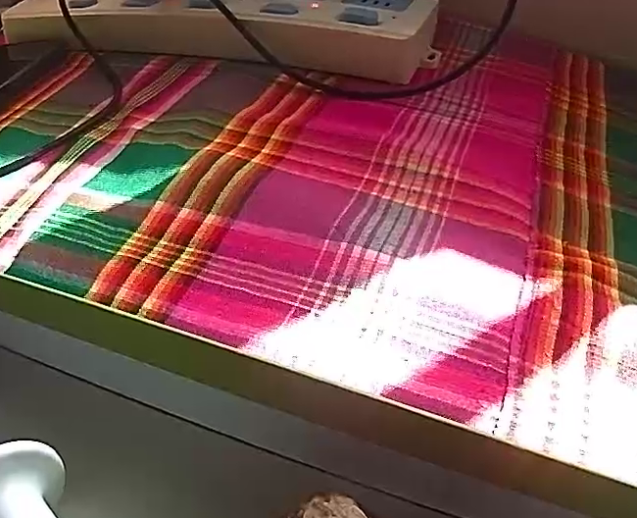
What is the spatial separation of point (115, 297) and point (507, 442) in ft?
0.40

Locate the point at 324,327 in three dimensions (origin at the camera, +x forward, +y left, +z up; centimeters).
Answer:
(16.9, -0.2, -1.9)

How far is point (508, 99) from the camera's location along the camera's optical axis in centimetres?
28.2

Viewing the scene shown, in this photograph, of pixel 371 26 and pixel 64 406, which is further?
pixel 371 26

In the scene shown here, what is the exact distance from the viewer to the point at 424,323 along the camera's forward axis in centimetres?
17.1

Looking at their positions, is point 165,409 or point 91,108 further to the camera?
point 91,108

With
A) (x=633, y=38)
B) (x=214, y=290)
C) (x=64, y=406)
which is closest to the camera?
(x=64, y=406)

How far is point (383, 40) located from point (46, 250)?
0.17m

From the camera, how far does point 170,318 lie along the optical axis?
6.65 inches

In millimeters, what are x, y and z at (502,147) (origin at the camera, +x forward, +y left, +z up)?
(248, -77, 50)

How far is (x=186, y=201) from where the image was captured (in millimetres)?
208

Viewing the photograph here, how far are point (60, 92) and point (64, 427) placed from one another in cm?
20.5

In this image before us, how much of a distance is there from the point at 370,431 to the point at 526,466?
31 mm

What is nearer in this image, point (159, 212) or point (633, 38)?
point (159, 212)

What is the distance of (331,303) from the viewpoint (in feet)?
0.57

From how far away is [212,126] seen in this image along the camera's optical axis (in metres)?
0.25

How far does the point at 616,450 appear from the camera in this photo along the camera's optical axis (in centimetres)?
14.2

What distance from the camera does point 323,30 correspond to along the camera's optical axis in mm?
276

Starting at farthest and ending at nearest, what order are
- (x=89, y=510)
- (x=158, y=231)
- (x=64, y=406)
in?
(x=158, y=231) → (x=64, y=406) → (x=89, y=510)

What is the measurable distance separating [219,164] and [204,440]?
4.65 inches

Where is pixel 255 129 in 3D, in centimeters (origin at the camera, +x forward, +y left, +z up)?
(24.6, 2.6, 5.5)

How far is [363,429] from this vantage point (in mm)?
115

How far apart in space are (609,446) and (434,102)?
180 millimetres
